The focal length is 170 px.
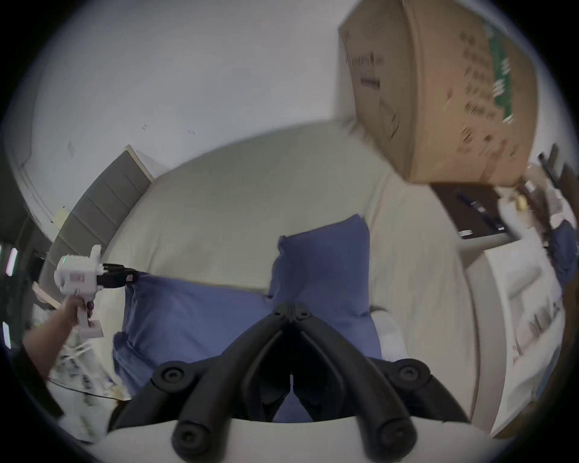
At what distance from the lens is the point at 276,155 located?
58.4 cm

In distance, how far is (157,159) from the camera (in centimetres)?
93.2

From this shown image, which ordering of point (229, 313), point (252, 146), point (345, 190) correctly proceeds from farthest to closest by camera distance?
point (252, 146) → point (345, 190) → point (229, 313)

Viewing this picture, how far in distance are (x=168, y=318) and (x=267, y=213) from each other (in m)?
0.306

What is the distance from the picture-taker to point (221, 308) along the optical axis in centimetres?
24.4

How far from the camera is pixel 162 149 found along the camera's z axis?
878 millimetres

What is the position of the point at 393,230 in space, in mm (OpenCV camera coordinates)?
(191, -3, 278)

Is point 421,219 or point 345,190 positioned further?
point 345,190

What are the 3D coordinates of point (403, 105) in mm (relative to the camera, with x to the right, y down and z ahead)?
(228, -251, 228)

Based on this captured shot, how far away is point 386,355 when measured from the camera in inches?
5.95

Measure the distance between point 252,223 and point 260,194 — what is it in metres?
0.099

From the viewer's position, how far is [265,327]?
0.251 feet

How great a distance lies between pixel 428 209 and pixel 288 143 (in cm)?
55.9

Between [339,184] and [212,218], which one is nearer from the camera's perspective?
[339,184]

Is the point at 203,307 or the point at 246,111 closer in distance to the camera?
the point at 203,307

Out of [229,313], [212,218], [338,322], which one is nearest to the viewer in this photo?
[338,322]

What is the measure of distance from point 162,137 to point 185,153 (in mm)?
210

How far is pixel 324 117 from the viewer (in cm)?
73.6

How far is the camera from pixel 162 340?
0.757 ft

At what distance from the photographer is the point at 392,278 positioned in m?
0.227

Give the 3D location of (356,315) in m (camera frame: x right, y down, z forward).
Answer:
(0.088, 0.109, 0.197)

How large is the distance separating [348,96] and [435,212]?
2.345ft

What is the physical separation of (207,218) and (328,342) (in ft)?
1.500
